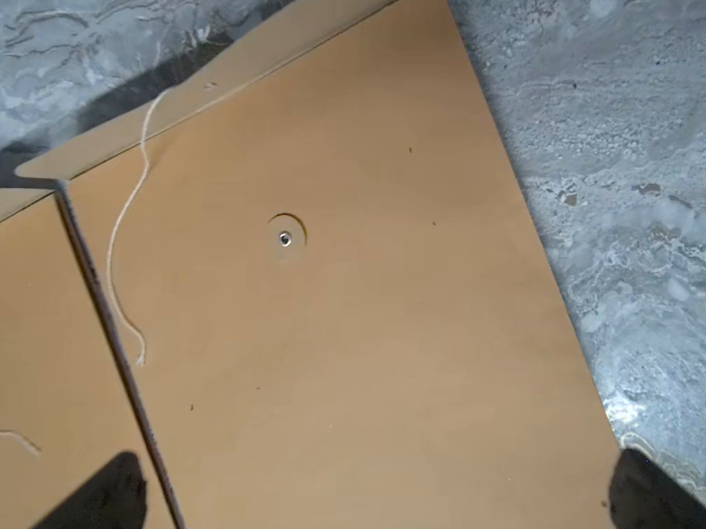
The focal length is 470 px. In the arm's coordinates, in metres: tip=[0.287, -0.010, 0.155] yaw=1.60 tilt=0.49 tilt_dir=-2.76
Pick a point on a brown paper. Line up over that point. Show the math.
Brown paper: pixel (386, 438)
Going straight down, the gripper lands at: (437, 317)
Offset right in the image ≈ -0.027 m
Offset up in the image ≈ -0.062 m
Image right, in the arm's axes = (cos(yaw), sin(yaw)) = (cos(1.60), sin(1.60)) = (-0.029, 1.000)
Image up, in the arm's axes = (-sin(yaw), cos(yaw)) = (-1.000, -0.029)
Move = offset right · image right + offset up · image up = -0.027 · (-0.029, 1.000) + (-0.062) · (-1.000, -0.029) = (0.063, -0.025) m
New position = tip + move = (0.287, -0.010) + (0.063, -0.025) = (0.350, -0.035) m
Distance to move = √(0.063² + (-0.025)²) = 0.068 m
Lined up to begin with (within 0.02 m)? 0.068 ≥ 0.02, so no
